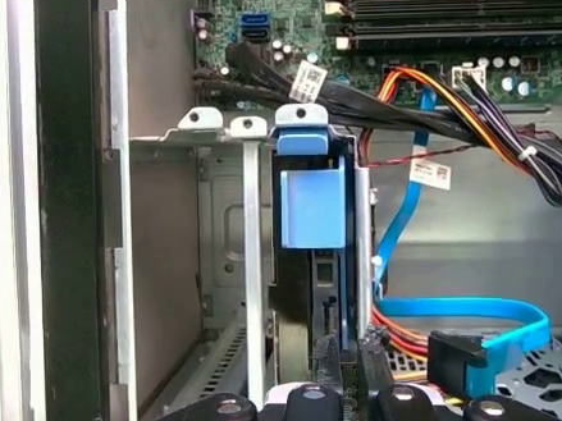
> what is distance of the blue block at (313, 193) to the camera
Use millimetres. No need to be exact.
The photo places the blue block at (313, 193) at a depth of 169 mm.
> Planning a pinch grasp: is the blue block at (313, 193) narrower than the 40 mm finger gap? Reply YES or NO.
YES
